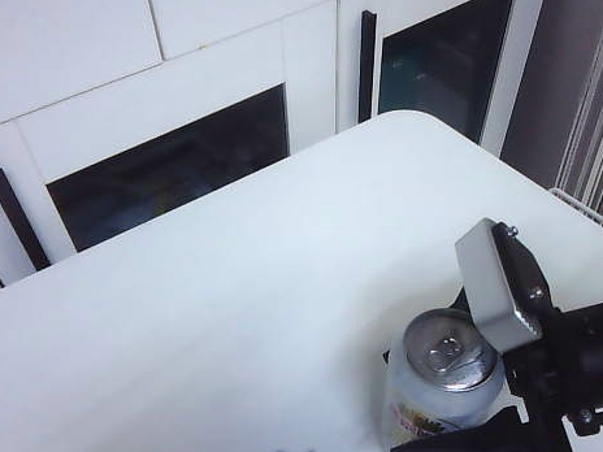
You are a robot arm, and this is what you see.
Input: Give the depth of pixel x=306, y=287 relative to the camera. Use meters. Digits only.
Output: 0.508
Input: Check whether pixel x=122, y=446 lies at a greater depth than pixel x=20, y=120.
Output: No.
Input: What depth would a depth sensor at the camera report for pixel x=317, y=316 in meters? Digits only.
Output: 0.486
Input: Quick check: how far is pixel x=128, y=25 from pixel x=377, y=435 in meters? Digits only.
Output: 0.378
Input: I need the actual distance from pixel x=317, y=316 to pixel x=122, y=446, not the on-screen one. Use meters. Digits only.
Output: 0.171
